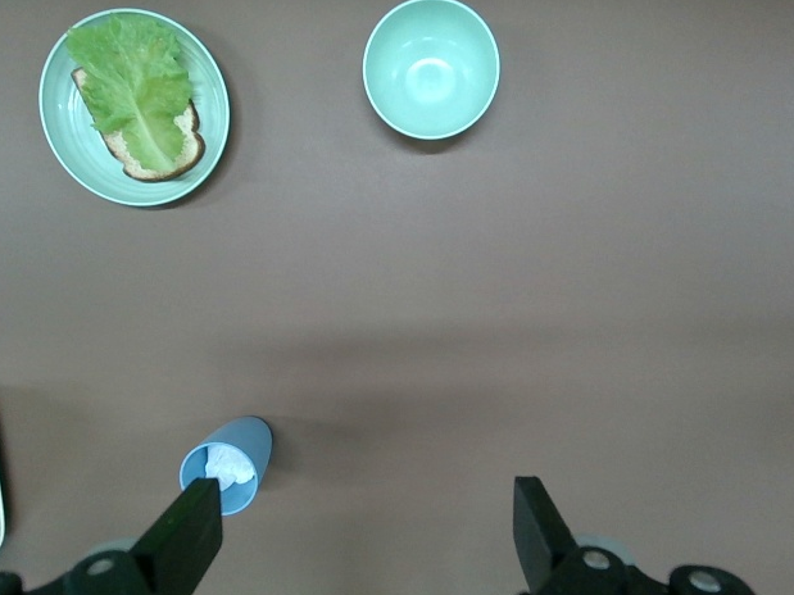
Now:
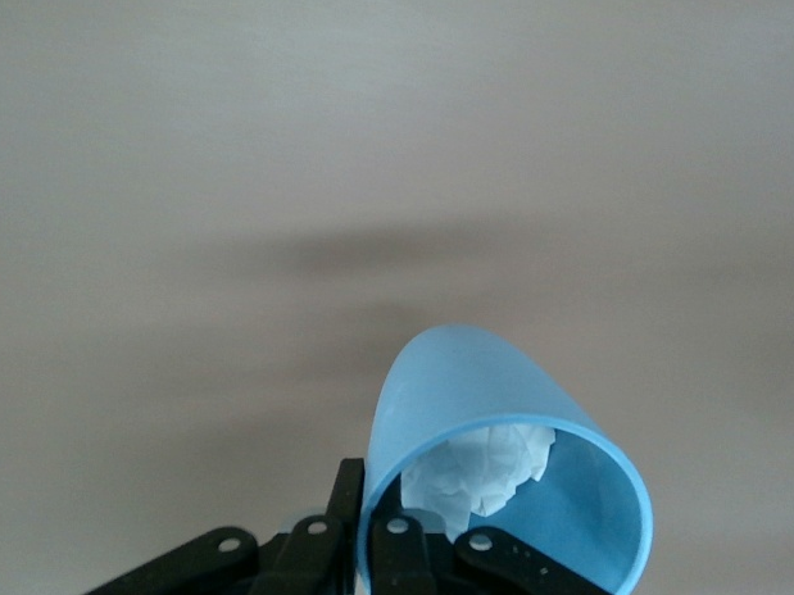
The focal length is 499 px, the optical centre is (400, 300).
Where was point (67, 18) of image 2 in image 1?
[338, 174]
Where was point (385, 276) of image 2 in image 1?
[501, 330]
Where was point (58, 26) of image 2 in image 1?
[333, 178]
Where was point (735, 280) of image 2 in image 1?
[740, 348]
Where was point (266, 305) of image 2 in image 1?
[424, 344]
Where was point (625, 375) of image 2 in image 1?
[663, 411]
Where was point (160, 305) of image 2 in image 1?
[359, 340]
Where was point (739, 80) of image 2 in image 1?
[732, 219]
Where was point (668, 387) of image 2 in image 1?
[695, 424]
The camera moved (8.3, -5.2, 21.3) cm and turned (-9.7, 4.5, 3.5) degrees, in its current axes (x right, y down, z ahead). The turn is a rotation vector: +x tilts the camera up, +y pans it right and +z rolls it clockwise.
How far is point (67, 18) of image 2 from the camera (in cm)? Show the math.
Match in image 1: (338, 174)
Lens distortion: small
Corrected for the turn = (338, 174) rotated by (9.7, -4.5, -3.5) degrees = (282, 82)
Parallax in x = 282 - 67 = 215 px
Pixels from centre = 282 - 400 = -118 px
Depth = (focal length * move right - pixels from centre * move ahead) / parallax = (499 * 8.3 - (-118) * 21.3) / 215 = (4141.7 - (-2513.4)) / 215 = 6655.1 / 215 = 31.0 cm
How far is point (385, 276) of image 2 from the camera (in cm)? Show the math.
Match in image 1: (501, 330)
Lens distortion: small
Corrected for the turn = (501, 330) rotated by (9.7, -4.5, -3.5) degrees = (460, 240)
Parallax in x = 460 - 385 = 75 px
Pixels from centre = 460 - 400 = 60 px
Depth = (focal length * move right - pixels from centre * move ahead) / parallax = (499 * 8.3 - 60 * 21.3) / 75 = (4141.7 - 1278) / 75 = 2863.7 / 75 = 38.2 cm
